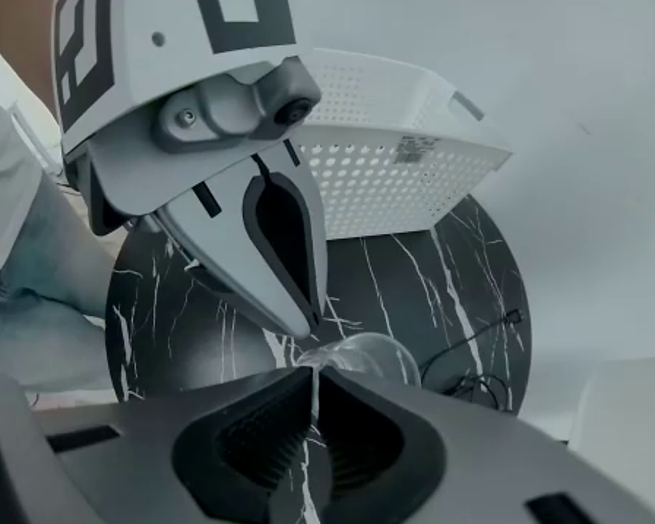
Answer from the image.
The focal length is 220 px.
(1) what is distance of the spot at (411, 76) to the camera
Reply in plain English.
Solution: The distance between the lens and the spot at (411, 76) is 33.0 centimeters.
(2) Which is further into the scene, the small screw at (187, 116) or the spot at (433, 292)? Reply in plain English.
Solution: Seen from the camera, of the small screw at (187, 116) and the spot at (433, 292) the further one is the spot at (433, 292).
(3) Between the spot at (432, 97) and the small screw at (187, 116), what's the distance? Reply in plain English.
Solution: A straight line from the spot at (432, 97) to the small screw at (187, 116) would be 45.2 centimeters long.
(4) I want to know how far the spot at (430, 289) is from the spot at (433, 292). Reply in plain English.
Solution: The spot at (433, 292) lies at a distance from the spot at (430, 289) of about 0.7 centimeters.
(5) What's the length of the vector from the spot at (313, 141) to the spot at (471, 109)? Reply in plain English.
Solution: A string stretched from the spot at (313, 141) to the spot at (471, 109) would measure 29.7 centimeters.
